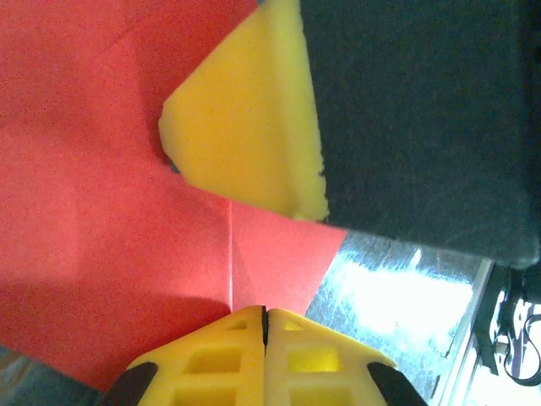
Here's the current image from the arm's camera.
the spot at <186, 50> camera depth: 3.0 inches
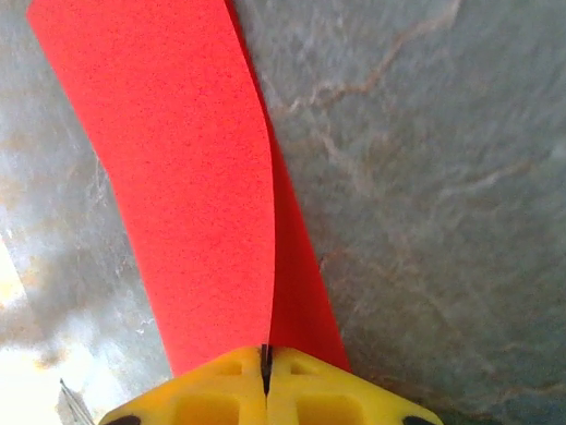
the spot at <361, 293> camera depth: 3.1 inches
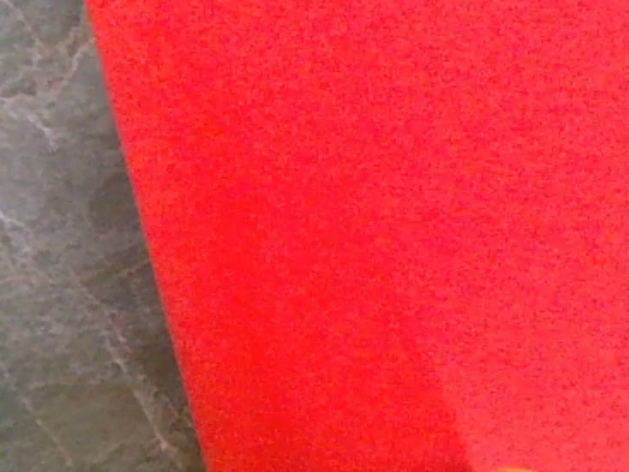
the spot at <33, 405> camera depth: 3.3 inches
